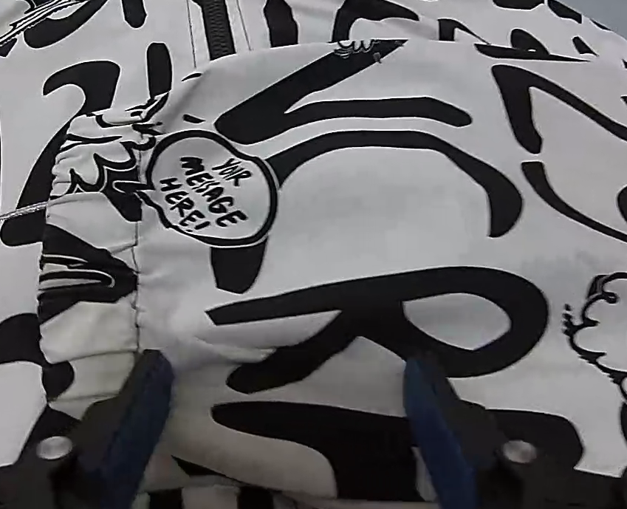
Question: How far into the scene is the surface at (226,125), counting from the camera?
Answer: The distance between the camera and the surface at (226,125) comes out to 0.154 m.

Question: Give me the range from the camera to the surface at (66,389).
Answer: In camera coordinates, the surface at (66,389) has a depth of 0.102 m.

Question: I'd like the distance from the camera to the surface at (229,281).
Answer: The surface at (229,281) appears at a camera distance of 0.126 m.

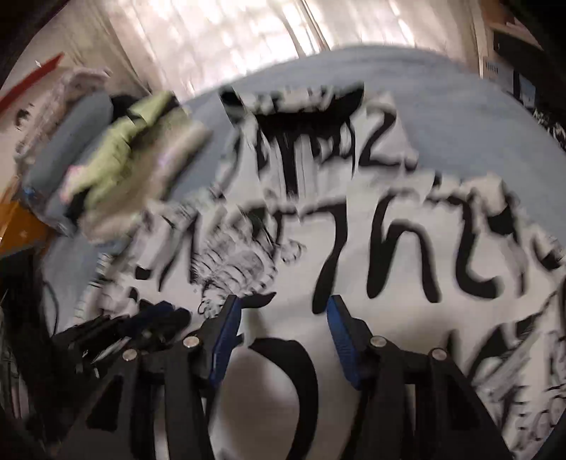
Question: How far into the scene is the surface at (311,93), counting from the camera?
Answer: The distance between the camera and the surface at (311,93) comes out to 0.320 m.

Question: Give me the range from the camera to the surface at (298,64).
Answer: In camera coordinates, the surface at (298,64) has a depth of 0.603 m.

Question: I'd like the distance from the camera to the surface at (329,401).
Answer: The surface at (329,401) appears at a camera distance of 0.110 m.

